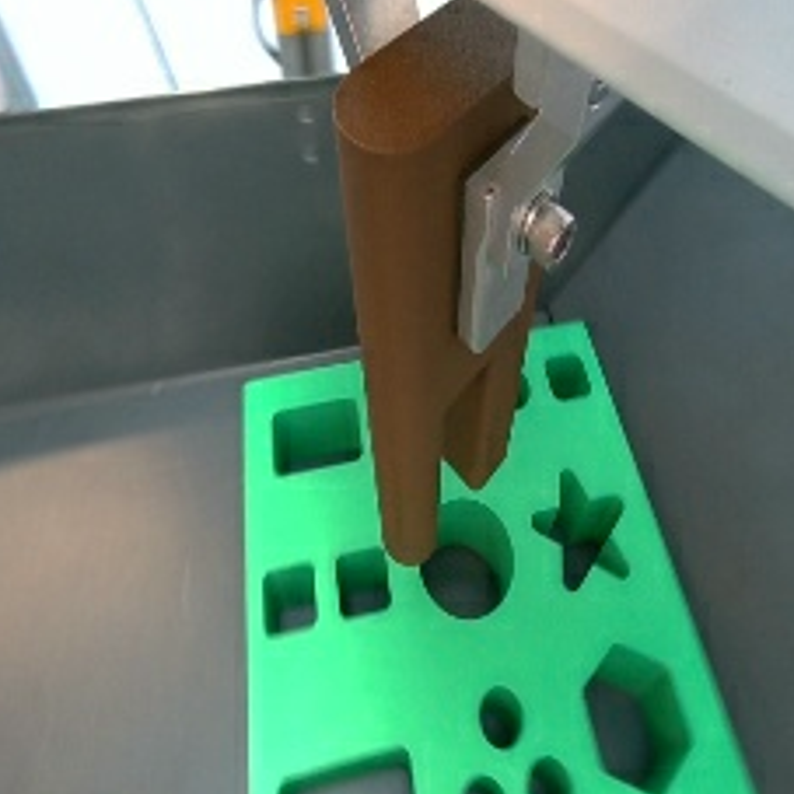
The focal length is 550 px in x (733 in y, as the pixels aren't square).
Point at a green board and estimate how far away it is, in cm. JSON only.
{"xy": [365, 715], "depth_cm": 26.3}
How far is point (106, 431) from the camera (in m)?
0.381
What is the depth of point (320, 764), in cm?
25.2
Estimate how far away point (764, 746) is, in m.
0.278
